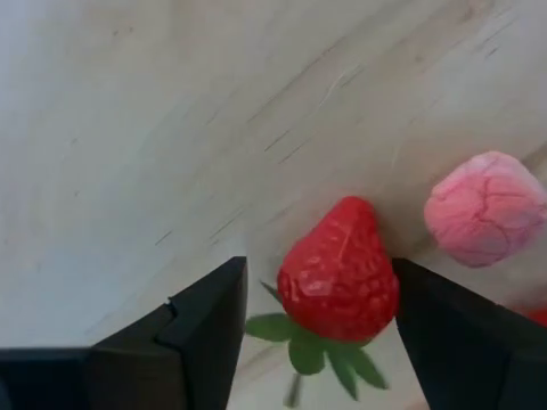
Could you tell me whether the pink berry at (x=486, y=210) would fit into a gap 5 cm wide? Reply YES or NO.
Answer: YES.
